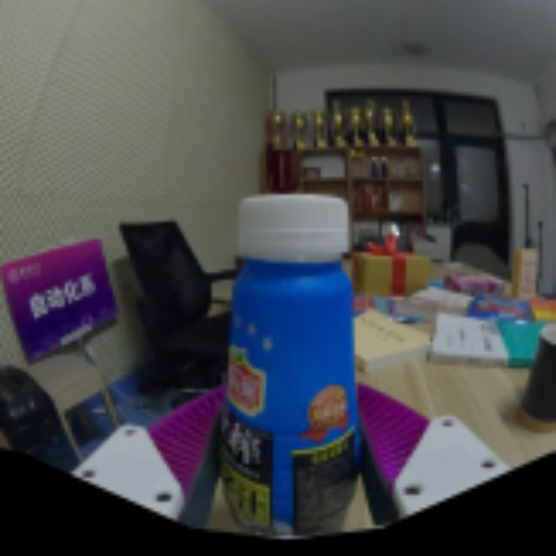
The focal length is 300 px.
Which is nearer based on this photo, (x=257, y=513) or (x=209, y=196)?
(x=257, y=513)

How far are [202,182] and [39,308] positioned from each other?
1624 millimetres

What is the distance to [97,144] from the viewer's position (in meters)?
1.204

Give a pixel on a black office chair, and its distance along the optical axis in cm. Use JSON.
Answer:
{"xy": [165, 288], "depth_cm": 135.6}

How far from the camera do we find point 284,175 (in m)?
3.313

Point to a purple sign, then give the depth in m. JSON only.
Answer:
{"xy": [56, 298], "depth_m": 1.036}

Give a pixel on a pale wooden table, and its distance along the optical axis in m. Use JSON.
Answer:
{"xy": [451, 387], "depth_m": 0.331}

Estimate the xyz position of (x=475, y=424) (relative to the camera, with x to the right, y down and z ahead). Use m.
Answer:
(0.216, 0.166, 0.243)

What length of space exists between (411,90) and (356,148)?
1206mm

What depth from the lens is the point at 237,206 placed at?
2849 millimetres

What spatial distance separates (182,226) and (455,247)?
10.225ft

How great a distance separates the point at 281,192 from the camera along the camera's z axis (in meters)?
3.352

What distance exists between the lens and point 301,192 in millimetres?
3371

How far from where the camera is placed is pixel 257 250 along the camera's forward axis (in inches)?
3.50

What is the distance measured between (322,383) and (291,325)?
0.070 feet

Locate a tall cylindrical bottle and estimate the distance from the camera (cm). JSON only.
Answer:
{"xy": [291, 366], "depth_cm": 8.6}

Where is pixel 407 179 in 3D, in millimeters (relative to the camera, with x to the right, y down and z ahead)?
(1441, -1098, 2974)

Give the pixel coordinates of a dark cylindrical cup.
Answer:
(554, 373)

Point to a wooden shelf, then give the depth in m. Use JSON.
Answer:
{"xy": [353, 175], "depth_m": 3.162}

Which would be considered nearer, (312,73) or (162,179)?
(162,179)

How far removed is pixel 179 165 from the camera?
1913mm

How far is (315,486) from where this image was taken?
0.086 meters

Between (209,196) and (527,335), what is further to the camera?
(209,196)
